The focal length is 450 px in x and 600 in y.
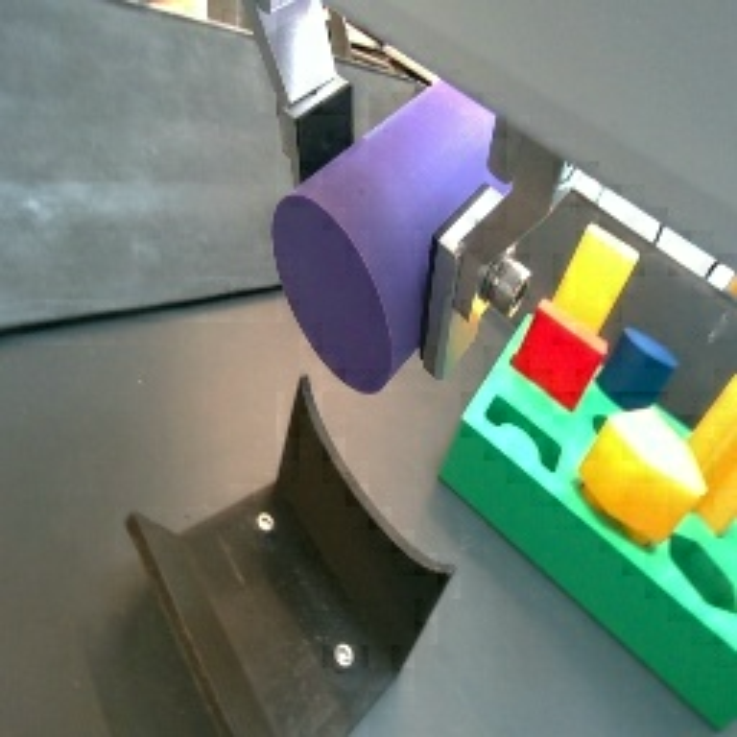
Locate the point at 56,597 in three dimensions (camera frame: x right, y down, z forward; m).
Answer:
(-0.152, 0.086, 0.222)

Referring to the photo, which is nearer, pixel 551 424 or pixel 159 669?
pixel 159 669

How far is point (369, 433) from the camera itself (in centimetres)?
38.0

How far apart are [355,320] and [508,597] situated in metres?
0.257

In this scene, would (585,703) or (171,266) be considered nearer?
(585,703)

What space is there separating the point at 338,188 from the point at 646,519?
29.7 cm

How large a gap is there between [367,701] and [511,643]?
113 millimetres

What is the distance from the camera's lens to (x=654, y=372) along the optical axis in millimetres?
424

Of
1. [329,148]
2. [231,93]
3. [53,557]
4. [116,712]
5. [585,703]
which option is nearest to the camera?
[329,148]

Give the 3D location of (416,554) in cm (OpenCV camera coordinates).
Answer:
(2.9, 7.1, 23.0)

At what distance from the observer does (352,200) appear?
114 millimetres

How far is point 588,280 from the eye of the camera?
0.434 metres

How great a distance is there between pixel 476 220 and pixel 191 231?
1.153 ft

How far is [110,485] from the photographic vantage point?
26.9 centimetres

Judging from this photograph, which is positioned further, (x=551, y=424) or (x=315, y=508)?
(x=551, y=424)

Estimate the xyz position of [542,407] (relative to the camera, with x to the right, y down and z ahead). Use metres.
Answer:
(0.162, 0.026, 0.397)

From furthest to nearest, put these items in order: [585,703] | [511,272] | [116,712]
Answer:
1. [585,703]
2. [116,712]
3. [511,272]

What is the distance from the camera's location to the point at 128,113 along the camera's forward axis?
380 mm

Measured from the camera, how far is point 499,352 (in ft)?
1.812

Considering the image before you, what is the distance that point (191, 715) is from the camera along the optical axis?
21.0 centimetres

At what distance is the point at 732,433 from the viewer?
0.341 meters

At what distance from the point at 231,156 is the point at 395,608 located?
1.171 ft

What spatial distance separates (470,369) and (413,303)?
0.400 meters
